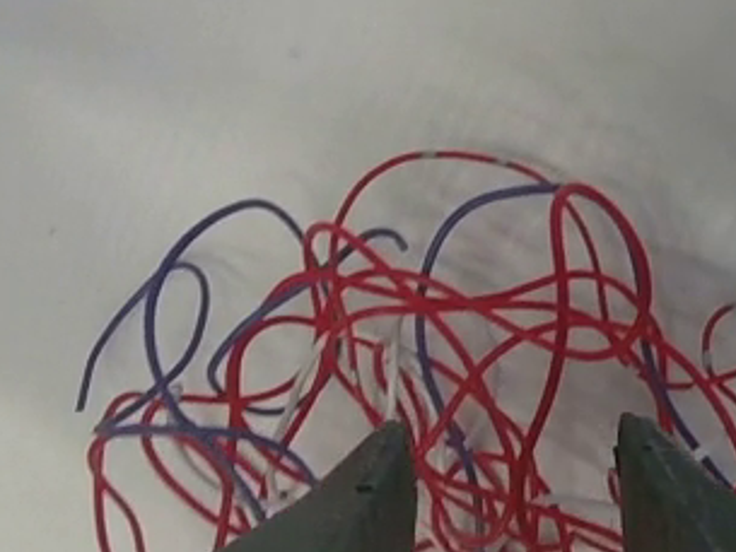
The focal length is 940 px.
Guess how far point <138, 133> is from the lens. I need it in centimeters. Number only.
24.4
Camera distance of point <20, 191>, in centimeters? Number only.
26.2
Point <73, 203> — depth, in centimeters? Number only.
25.4
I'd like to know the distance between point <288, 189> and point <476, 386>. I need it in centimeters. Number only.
6.4
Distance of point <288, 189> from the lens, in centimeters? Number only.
22.6
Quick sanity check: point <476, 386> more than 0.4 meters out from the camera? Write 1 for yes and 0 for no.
0
